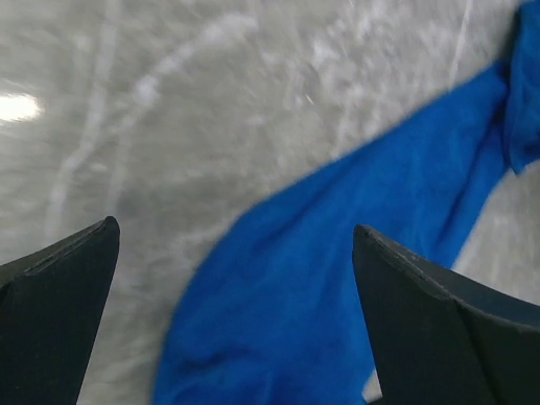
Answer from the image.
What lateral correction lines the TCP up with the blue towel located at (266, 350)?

1.7 cm right

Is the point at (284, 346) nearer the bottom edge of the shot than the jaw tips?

yes

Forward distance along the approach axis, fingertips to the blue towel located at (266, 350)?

1.1 cm

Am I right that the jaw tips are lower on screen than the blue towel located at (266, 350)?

no

